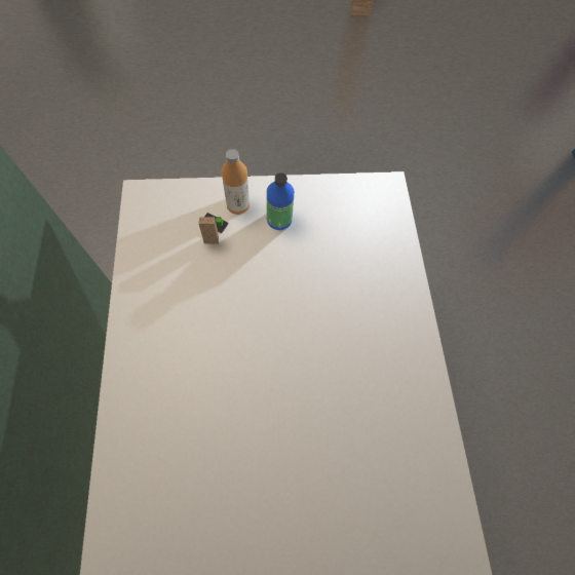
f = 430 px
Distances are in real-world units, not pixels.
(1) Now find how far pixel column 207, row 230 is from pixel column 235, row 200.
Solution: Around 113 mm.
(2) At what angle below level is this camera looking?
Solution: Around 66°.
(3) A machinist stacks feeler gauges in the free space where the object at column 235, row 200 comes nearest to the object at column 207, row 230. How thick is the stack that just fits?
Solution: Around 83 mm.
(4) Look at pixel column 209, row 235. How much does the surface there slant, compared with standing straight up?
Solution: Around 0°.
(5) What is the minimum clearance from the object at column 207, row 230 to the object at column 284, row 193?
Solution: Around 135 mm.
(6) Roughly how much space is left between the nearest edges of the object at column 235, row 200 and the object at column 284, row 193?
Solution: Around 56 mm.
